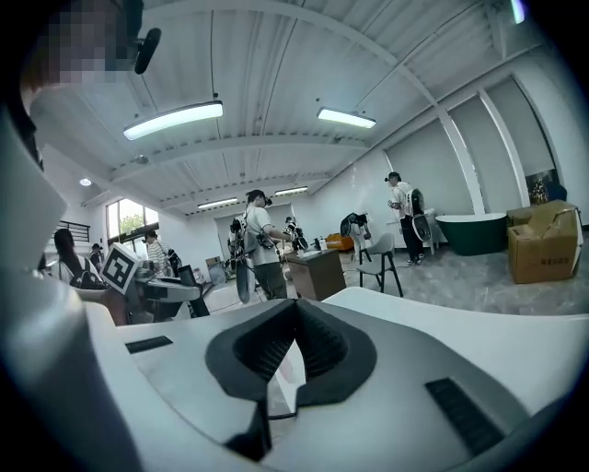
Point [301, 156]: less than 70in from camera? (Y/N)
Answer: N
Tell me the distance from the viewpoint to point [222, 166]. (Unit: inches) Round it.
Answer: Depth: 107in.
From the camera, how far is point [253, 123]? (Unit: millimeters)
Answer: Close to 1824mm.
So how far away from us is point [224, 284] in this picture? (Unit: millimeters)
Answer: 4408mm from the camera.
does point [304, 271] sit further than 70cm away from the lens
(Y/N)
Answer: Y
